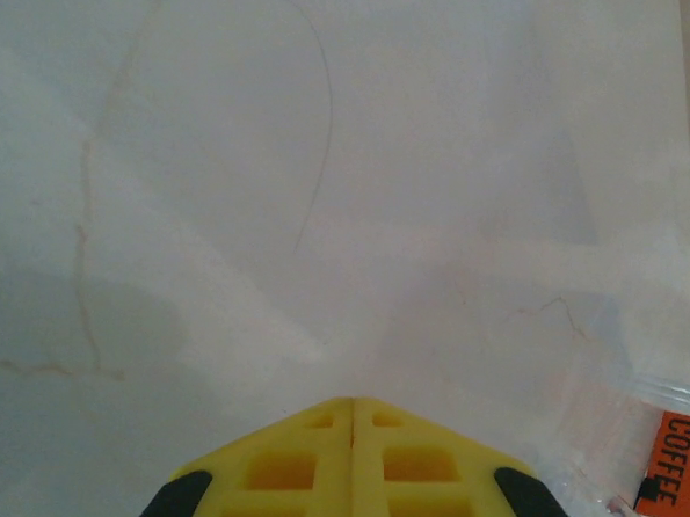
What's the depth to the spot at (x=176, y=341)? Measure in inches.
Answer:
It's about 4.3 inches away.
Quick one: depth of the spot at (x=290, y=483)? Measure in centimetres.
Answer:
7.3 centimetres from the camera.
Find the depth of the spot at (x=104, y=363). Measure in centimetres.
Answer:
Somewhere near 9.8 centimetres.
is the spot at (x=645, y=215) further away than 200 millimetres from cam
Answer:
yes
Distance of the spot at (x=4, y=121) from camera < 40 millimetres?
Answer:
no
